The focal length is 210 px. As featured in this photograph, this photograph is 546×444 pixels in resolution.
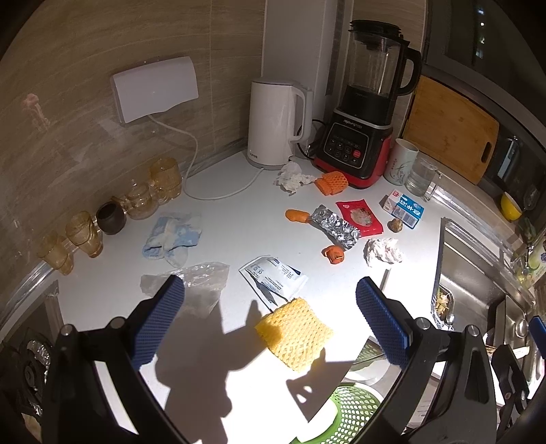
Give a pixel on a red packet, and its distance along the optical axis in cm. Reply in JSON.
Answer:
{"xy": [358, 217], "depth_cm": 46.6}

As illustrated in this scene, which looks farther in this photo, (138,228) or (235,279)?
(138,228)

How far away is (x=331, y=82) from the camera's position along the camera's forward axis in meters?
0.54

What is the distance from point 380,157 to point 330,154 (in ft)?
0.48

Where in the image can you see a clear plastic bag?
[201, 285]

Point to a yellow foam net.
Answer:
(294, 334)

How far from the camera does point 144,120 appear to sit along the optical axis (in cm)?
37.2

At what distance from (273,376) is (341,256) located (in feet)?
0.79

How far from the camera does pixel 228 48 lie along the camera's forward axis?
1.367 ft

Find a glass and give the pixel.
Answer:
(420, 178)

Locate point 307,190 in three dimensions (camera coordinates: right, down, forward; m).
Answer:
(0.099, -0.080, 0.536)

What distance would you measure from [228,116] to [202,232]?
372 millimetres

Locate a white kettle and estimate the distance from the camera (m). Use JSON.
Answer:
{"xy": [275, 125], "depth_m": 0.500}

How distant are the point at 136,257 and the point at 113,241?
0.304 ft

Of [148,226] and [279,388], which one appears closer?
[279,388]

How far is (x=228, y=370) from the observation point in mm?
240

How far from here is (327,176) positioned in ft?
1.74

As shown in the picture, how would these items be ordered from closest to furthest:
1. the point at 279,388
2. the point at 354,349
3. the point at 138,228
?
the point at 279,388 < the point at 354,349 < the point at 138,228

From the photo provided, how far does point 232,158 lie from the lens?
2.071 ft

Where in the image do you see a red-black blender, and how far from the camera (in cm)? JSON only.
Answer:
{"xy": [363, 113], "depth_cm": 45.8}

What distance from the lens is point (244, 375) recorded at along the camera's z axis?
23.7 centimetres

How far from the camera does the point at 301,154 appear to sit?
652 millimetres

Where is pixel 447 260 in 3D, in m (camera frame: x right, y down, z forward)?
(0.509, 0.111, 0.432)
